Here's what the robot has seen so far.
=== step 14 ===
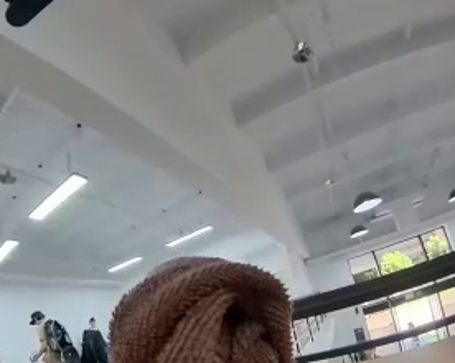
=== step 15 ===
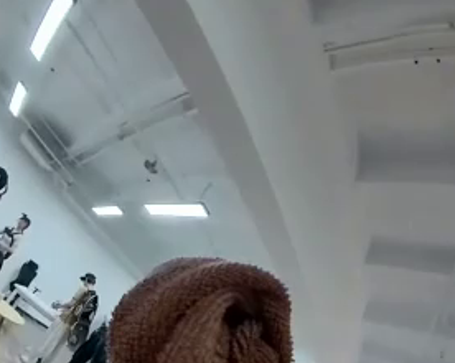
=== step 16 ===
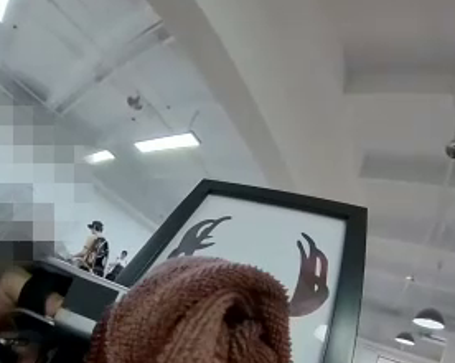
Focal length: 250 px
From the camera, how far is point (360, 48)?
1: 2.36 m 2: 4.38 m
1
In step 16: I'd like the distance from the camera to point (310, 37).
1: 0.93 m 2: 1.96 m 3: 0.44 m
2
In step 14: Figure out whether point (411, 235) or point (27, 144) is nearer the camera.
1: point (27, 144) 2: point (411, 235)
1
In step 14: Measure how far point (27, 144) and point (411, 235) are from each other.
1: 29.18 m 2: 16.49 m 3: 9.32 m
3
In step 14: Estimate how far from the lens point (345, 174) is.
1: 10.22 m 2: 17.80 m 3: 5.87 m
3
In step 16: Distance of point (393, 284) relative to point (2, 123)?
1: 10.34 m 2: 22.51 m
1
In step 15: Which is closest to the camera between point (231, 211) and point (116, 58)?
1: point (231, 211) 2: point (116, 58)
2
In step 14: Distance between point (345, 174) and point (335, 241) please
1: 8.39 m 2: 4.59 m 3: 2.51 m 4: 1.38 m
3
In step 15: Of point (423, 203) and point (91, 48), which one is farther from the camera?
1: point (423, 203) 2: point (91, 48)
2
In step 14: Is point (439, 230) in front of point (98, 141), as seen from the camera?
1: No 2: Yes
1
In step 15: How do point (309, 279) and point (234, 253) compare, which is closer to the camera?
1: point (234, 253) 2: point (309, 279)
2
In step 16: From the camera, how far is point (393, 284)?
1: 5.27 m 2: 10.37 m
1
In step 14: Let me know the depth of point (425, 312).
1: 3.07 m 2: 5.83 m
2
